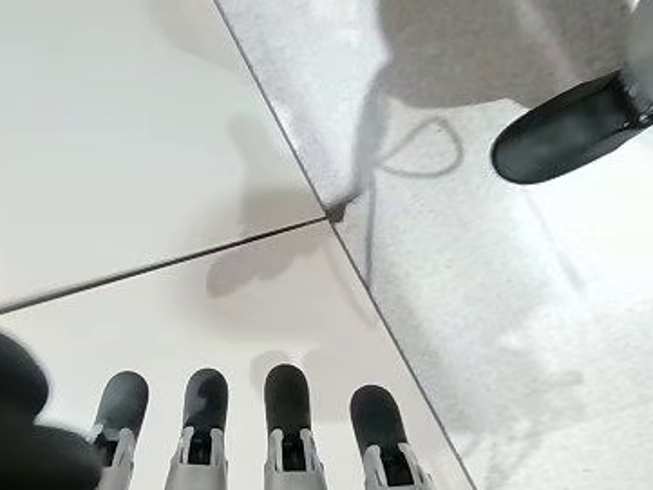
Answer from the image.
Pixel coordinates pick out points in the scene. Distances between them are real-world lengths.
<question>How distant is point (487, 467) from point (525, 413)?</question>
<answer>The distance is about 6.2 centimeters.</answer>
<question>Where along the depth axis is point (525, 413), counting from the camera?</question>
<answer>Looks like 57.2 centimeters.</answer>
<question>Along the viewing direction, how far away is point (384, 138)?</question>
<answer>59.6 centimeters from the camera.</answer>
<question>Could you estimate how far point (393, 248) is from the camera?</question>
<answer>Looks like 60.6 centimeters.</answer>
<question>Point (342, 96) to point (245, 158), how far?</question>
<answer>My estimate is 21.5 centimeters.</answer>
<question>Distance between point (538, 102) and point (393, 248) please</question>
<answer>My estimate is 18.0 centimeters.</answer>
